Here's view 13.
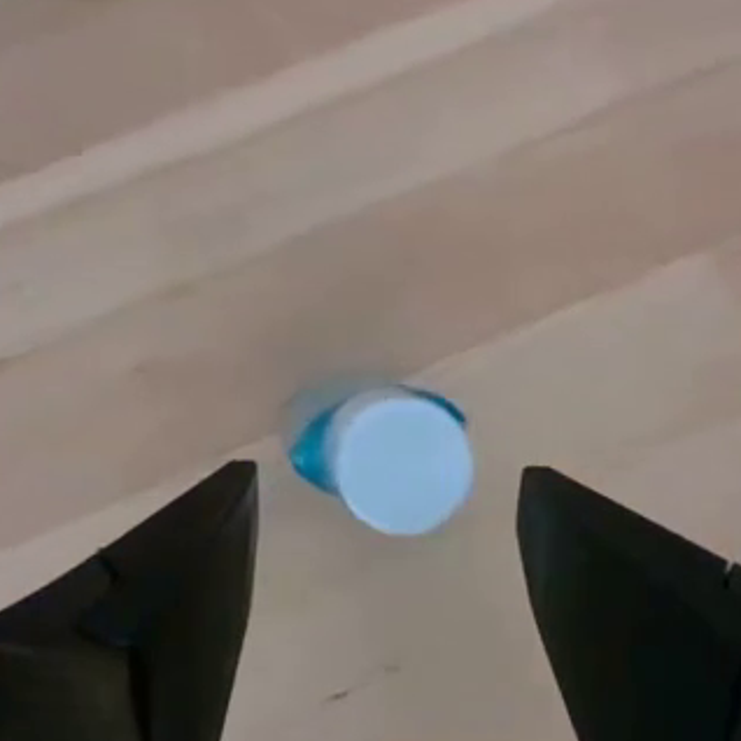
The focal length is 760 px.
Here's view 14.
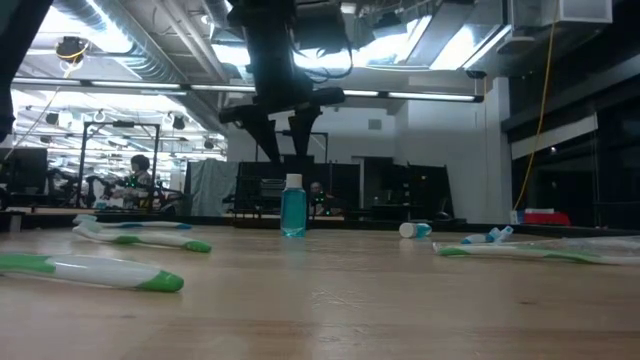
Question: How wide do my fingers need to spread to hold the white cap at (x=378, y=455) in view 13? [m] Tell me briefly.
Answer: The white cap at (x=378, y=455) in view 13 is approximately 0.023m in width.

